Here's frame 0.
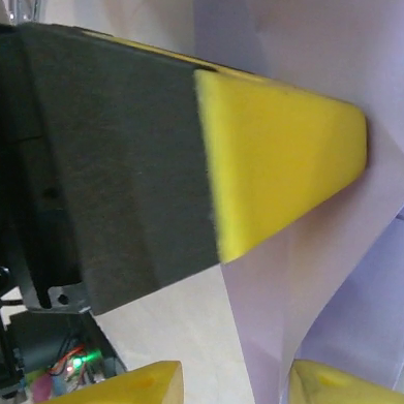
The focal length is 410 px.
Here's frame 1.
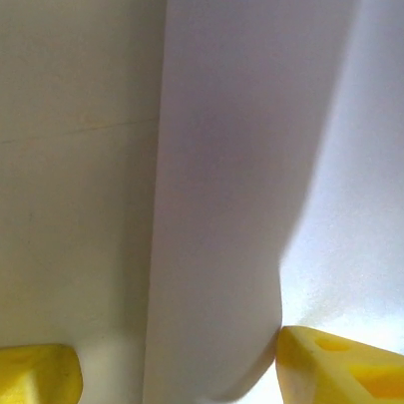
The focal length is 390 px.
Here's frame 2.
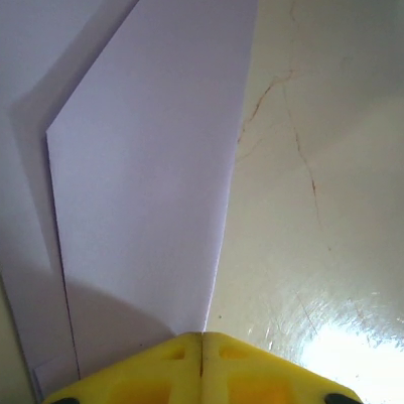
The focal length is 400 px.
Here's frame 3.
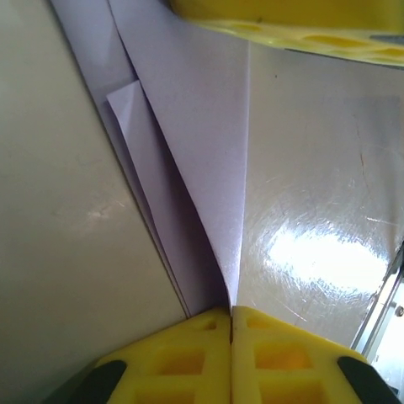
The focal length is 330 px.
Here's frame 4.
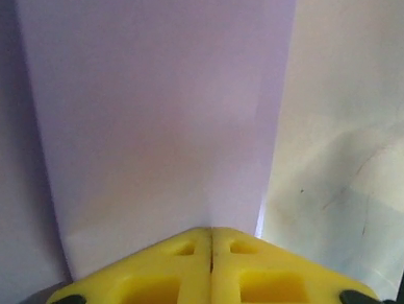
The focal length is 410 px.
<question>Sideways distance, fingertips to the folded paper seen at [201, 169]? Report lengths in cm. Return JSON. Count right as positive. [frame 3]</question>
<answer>{"right_cm": -0.8}</answer>
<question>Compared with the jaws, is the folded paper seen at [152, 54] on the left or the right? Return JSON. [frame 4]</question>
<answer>{"result": "left"}</answer>
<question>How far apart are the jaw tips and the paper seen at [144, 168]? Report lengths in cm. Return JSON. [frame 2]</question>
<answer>{"result_cm": 4.6}</answer>
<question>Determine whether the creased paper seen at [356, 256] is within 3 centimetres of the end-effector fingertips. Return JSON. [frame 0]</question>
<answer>{"result": false}</answer>
